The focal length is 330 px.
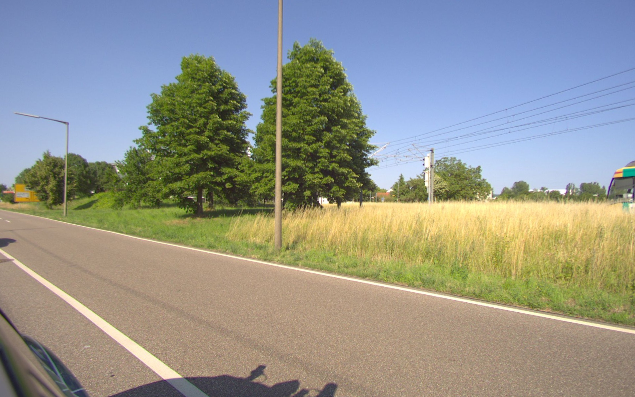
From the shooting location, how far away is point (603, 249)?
5.87 metres

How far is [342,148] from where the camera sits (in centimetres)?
1835

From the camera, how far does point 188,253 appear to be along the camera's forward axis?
1016cm

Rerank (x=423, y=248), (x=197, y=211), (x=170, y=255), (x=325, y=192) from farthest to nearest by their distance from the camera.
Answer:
1. (x=197, y=211)
2. (x=325, y=192)
3. (x=170, y=255)
4. (x=423, y=248)

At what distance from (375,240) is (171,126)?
17272 mm

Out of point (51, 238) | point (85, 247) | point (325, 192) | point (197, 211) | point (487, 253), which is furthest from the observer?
point (197, 211)

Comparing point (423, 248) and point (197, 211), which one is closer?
point (423, 248)

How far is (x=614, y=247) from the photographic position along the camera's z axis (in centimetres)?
577

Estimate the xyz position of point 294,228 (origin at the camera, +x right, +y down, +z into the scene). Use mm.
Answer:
(-698, 1136, 12497)

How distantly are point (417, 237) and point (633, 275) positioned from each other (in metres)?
3.86

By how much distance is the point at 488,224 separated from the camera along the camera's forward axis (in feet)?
32.1

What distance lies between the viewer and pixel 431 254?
7481mm

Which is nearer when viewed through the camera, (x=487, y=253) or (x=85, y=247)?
(x=487, y=253)

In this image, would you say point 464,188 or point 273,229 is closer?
point 273,229

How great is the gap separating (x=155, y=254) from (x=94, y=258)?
61.2 inches

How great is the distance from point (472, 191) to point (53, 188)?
7636cm

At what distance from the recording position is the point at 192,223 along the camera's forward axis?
66.9 feet

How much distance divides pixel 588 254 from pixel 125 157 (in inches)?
2272

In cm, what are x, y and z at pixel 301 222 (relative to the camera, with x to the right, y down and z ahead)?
(-45, 96, 1289)

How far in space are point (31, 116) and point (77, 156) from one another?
52.3 meters

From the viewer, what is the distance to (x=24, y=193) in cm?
5863

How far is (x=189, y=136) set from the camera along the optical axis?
64.7 ft

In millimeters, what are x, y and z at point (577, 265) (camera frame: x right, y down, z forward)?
(4482, 1116, 5573)
